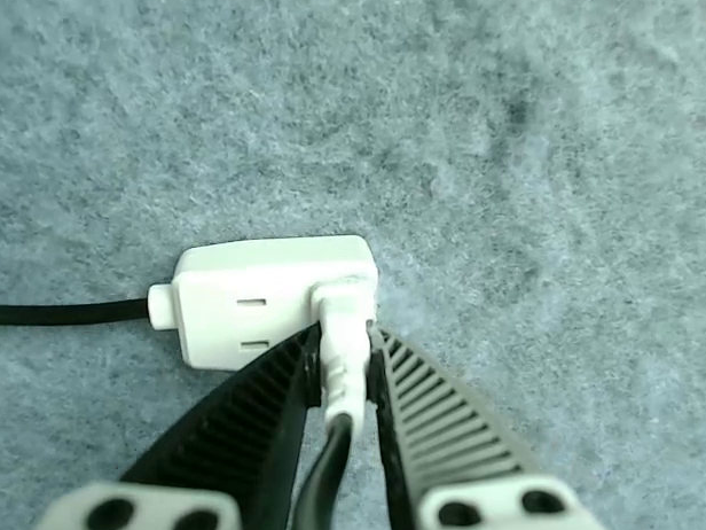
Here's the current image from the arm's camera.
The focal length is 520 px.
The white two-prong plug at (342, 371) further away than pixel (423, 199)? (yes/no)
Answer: no
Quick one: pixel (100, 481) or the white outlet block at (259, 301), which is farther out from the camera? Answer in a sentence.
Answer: Pixel (100, 481) sits farther back.
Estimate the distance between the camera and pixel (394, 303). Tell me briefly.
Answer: 14.9 cm, roughly.
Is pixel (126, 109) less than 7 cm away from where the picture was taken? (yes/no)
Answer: no
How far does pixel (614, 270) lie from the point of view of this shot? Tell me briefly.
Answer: Depth: 15.4 cm.
